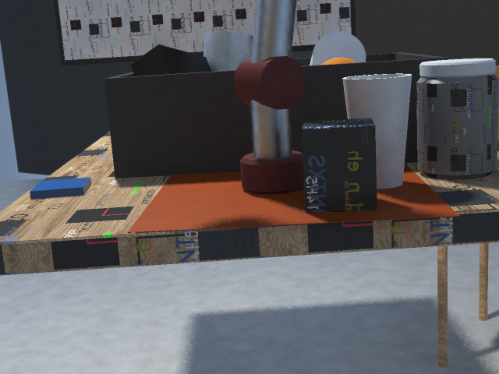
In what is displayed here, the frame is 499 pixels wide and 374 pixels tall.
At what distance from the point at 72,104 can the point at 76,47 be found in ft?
13.032

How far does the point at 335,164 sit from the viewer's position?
585mm

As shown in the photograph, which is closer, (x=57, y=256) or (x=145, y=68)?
(x=57, y=256)

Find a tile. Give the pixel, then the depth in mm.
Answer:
(61, 188), 734 mm

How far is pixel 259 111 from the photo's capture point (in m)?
0.674

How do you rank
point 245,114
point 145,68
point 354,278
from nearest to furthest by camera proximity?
1. point 245,114
2. point 145,68
3. point 354,278

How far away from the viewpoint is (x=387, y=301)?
249.8 cm

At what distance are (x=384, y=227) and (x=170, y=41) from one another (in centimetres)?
86.6

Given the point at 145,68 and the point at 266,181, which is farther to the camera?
the point at 145,68

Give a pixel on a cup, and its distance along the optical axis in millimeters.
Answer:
(386, 118), 651 millimeters

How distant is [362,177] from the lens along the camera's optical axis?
0.585m

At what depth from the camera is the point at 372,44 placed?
361.8 centimetres

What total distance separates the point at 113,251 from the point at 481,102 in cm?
38.6

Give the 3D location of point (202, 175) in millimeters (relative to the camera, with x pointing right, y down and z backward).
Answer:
(-56, -13, -797)

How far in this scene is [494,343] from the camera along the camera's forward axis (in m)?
2.114

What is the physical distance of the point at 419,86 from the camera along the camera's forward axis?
0.700 m

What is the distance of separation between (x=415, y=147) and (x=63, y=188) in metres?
0.405

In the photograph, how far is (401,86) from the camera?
2.122 ft

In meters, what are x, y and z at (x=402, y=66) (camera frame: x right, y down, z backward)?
(0.176, -0.139, -0.775)
